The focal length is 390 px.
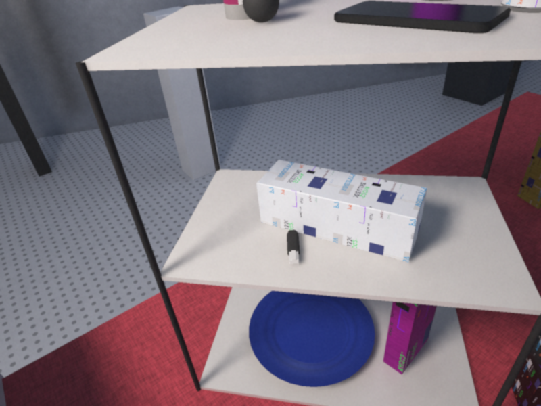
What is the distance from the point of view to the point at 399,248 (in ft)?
1.506

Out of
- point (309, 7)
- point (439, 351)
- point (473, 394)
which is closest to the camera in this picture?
point (309, 7)

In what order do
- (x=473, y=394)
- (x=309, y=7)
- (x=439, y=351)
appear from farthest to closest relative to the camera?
(x=439, y=351) > (x=473, y=394) > (x=309, y=7)

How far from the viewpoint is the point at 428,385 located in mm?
605

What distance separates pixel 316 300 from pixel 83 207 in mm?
2109

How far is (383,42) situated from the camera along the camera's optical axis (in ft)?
0.991

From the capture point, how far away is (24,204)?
2.509m

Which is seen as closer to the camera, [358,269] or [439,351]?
[358,269]

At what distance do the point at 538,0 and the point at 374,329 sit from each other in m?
0.527

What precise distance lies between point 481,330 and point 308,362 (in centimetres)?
31.6

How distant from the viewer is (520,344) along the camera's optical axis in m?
0.656

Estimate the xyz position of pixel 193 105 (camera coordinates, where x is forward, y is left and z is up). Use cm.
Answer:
(234.3, 46.6, 59.0)

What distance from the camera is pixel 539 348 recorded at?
519 mm

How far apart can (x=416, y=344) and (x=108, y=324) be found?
57.0 cm

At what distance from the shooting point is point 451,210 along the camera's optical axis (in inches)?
21.15

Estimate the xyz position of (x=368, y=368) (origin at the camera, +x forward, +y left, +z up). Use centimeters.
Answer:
(63.5, -16.2, -27.2)

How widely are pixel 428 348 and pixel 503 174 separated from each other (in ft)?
2.115

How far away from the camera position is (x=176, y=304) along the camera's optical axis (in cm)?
78.5

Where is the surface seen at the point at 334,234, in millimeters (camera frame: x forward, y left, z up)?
(495, -82, -40)

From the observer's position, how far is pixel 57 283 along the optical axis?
1902 millimetres

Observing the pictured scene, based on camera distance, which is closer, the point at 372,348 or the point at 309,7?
the point at 309,7

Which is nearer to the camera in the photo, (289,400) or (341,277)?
(341,277)

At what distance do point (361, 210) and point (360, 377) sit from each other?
32.5cm
